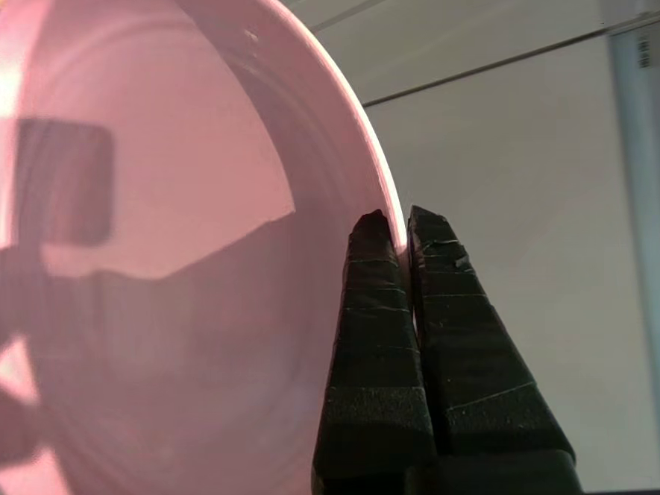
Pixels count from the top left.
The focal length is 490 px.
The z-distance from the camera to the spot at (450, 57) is 32.3 centimeters.
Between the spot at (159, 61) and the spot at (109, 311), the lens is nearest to the spot at (159, 61).
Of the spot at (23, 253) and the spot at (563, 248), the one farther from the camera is the spot at (563, 248).
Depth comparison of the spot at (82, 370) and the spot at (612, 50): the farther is the spot at (612, 50).
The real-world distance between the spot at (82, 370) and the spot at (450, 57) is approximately 28.0 centimeters.
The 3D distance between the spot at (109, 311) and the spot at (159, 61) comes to 9.1 centimeters.
